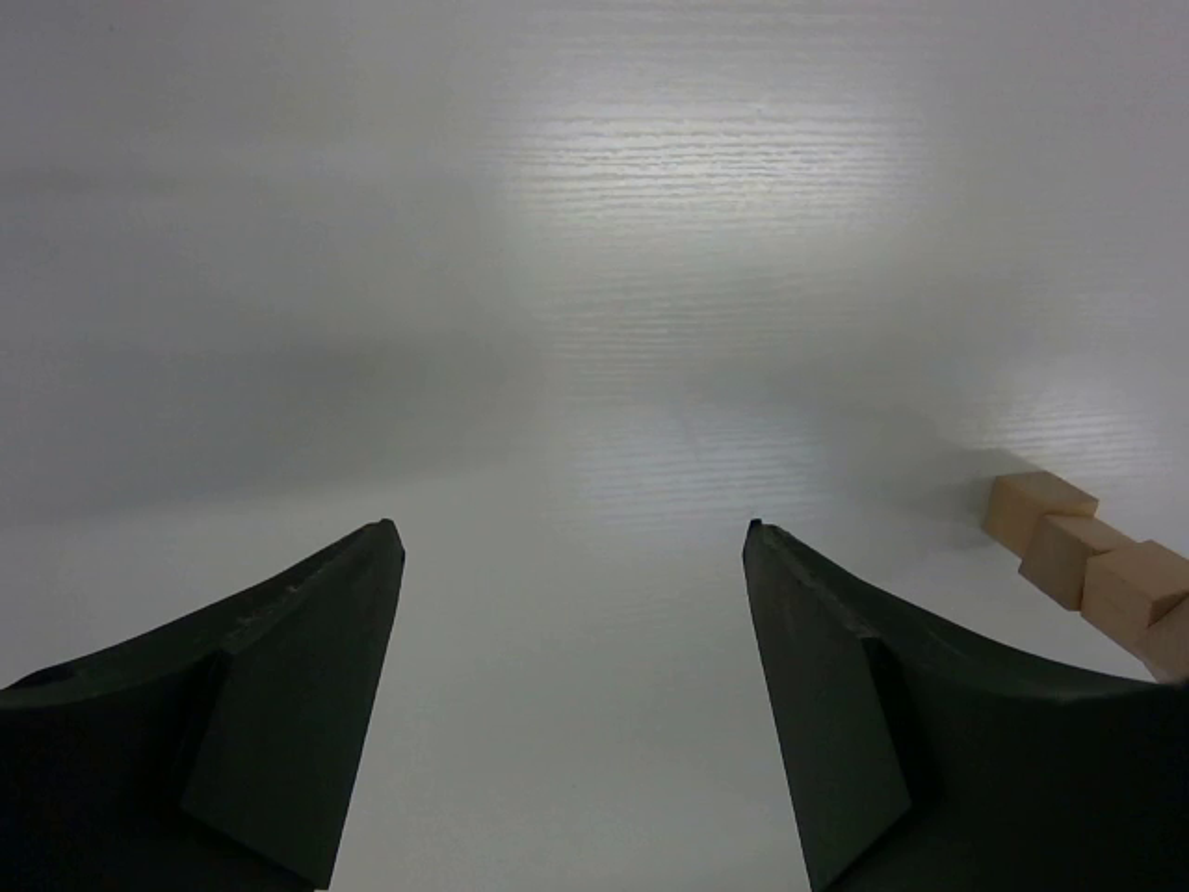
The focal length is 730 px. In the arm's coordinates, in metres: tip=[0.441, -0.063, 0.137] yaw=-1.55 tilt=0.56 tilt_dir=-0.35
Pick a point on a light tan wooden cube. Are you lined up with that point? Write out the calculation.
Light tan wooden cube: at (1137, 584)
Spot straight below the gripper: (504, 382)
Gap right in the image ≈ 0.222 m
Gap up in the image ≈ -0.073 m
Image right, in the arm's axes = (cos(yaw), sin(yaw)) = (cos(-1.55), sin(-1.55)) = (0.021, -1.000)
Image up, in the arm's axes = (-sin(yaw), cos(yaw)) = (1.000, 0.021)
Move = gap right · image right + gap up · image up = 0.222 · (0.021, -1.000) + (-0.073) · (1.000, 0.021) = (-0.068, -0.224) m
Target = tip + move = (0.441, -0.063) + (-0.068, -0.224) = (0.373, -0.287) m
Distance to move = √((-0.068)² + (-0.224)²) = 0.234 m
Lined up (within 0.02 m)? 0.234 ≥ 0.02, so no
